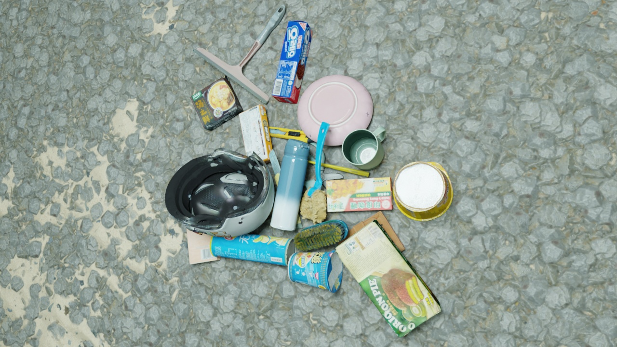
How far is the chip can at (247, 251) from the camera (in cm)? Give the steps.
Opposite edges: (210, 241), (294, 252)
Physical size parallel to the image plane ≈ 21.2 cm
Size in pixels = √((294 − 210)² + (252 − 241)²) = 85 px
Focal length ≈ 440 px
Depth = focal length × physical size / size in pixels = 440 × 21.2 / 85 = 109.7 cm
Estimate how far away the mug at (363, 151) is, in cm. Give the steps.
Opposite edges: (342, 149), (383, 149)
Physical size parallel to the image plane ≈ 9.8 cm
Size in pixels = 383 − 342 = 41 px
Depth = focal length × physical size / size in pixels = 440 × 9.8 / 41 = 105.2 cm
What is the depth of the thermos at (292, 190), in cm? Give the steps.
Opposite edges: (298, 140), (282, 230)
Physical size parallel to the image plane ≈ 22.3 cm
Size in pixels = √((298 − 282)² + (230 − 140)²) = 91 px
Depth = focal length × physical size / size in pixels = 440 × 22.3 / 91 = 107.8 cm
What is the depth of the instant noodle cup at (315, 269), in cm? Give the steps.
Opposite edges: (287, 271), (342, 271)
Physical size parallel to the image plane ≈ 13.0 cm
Size in pixels = 342 − 287 = 55 px
Depth = focal length × physical size / size in pixels = 440 × 13.0 / 55 = 104.0 cm
